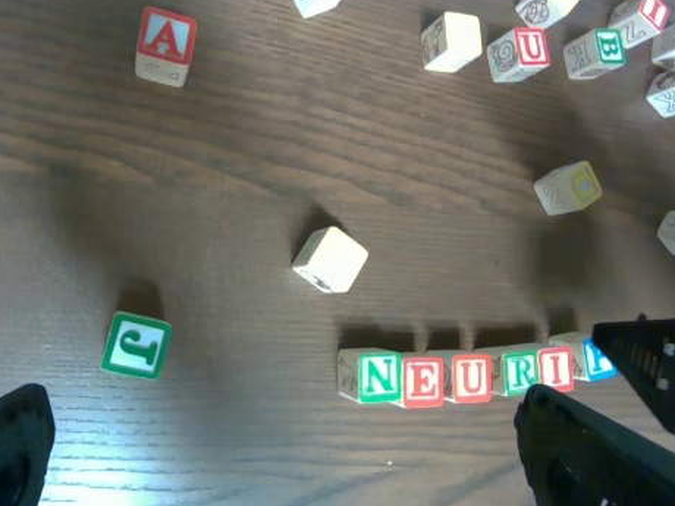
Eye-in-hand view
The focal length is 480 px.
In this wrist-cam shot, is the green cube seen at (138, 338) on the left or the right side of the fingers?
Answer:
left
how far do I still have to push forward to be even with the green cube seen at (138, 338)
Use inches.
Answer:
5
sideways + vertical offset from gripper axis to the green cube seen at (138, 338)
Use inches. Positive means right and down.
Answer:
(-3, +3)
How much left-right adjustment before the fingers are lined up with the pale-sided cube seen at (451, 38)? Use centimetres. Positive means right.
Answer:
+12
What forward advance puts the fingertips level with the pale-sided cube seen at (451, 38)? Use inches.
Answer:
12
